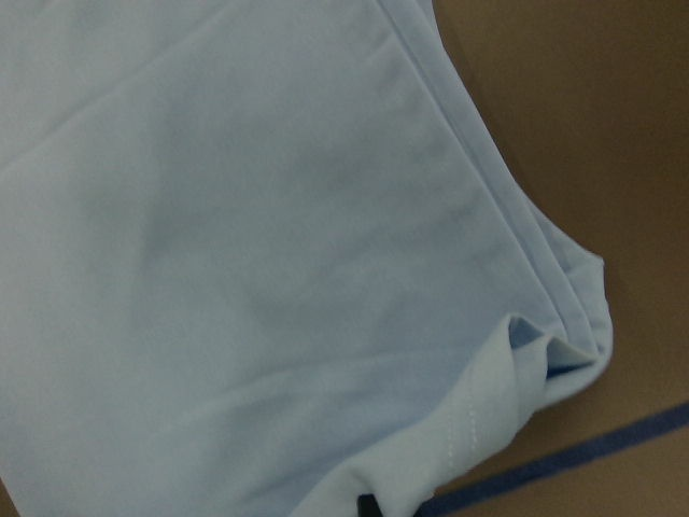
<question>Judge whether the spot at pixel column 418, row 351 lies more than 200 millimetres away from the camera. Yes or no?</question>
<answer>yes</answer>
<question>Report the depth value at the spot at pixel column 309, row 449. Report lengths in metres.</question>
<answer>0.256 metres</answer>
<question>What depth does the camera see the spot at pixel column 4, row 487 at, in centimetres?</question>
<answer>31.2 centimetres</answer>
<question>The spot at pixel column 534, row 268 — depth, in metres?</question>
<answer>0.225 metres</answer>
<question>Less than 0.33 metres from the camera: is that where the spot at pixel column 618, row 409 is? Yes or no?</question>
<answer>yes</answer>
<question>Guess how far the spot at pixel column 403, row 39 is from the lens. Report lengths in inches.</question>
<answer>9.2 inches</answer>
